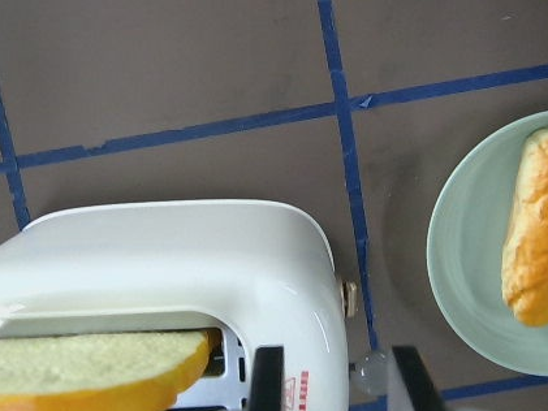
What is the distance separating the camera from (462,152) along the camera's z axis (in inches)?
17.29

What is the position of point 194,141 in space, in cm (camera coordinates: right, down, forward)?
(-5.8, -4.7, 44.1)

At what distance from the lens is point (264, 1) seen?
0.418 meters

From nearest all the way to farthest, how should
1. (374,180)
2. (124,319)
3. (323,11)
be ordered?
(124,319) < (323,11) < (374,180)

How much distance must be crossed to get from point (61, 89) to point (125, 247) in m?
0.157

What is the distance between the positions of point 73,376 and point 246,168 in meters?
0.234

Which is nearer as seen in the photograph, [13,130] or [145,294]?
[145,294]

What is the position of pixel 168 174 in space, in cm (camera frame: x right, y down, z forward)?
(-7.8, -2.3, 44.6)

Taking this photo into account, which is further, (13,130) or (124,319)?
(13,130)

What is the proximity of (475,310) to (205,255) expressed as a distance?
0.240 metres

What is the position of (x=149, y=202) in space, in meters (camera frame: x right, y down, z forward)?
(-0.093, -0.003, 0.452)

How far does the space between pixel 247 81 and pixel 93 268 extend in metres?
0.183

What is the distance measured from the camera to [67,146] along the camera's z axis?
443mm

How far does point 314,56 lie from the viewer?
0.426m

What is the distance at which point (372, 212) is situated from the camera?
0.451 m

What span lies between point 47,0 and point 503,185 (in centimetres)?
35.4

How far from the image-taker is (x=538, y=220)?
0.406 m

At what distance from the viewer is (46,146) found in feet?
1.456

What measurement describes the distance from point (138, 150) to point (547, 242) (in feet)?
0.968

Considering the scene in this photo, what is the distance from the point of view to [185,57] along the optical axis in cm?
42.7

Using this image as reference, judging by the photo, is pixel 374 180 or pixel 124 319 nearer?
pixel 124 319

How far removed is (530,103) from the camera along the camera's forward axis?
1.412 ft

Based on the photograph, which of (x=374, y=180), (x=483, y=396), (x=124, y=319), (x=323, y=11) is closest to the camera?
(x=124, y=319)
